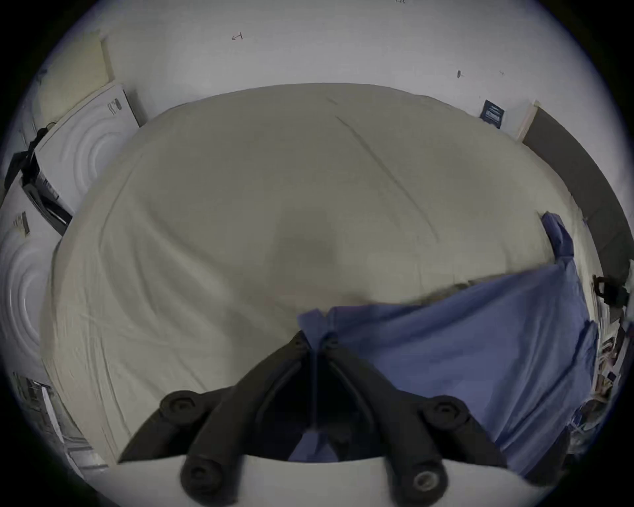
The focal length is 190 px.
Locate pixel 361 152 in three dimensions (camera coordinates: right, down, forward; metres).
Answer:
(0.058, -0.134, 0.218)

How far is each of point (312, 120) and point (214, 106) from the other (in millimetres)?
416

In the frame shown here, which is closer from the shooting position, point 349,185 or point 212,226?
point 212,226

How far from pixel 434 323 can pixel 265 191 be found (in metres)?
0.211

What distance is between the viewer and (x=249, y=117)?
0.303 metres

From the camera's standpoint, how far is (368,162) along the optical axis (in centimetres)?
20.5

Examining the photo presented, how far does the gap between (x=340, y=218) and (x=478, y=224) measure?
167 mm

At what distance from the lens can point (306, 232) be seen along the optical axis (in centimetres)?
15.5

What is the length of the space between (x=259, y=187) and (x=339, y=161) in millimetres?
99

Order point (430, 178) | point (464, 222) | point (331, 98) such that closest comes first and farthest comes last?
point (464, 222)
point (430, 178)
point (331, 98)

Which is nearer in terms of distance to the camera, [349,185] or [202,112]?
[349,185]

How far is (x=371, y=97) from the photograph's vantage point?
39.8 cm

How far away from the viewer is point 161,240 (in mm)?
153

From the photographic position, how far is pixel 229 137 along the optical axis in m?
0.252

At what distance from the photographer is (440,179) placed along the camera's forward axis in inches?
7.80

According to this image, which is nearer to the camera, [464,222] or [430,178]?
[464,222]

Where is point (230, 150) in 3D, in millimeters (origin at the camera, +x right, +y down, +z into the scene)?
(-127, -152, 228)

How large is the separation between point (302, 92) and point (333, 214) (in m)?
0.516

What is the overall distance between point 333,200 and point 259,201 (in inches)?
2.81

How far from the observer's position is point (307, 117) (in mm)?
285

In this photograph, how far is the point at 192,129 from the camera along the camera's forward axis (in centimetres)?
30.3

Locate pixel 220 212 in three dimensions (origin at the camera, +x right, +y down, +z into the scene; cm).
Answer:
(-9.7, -4.2, 16.8)

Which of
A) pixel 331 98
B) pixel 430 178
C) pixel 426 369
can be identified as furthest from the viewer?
pixel 331 98
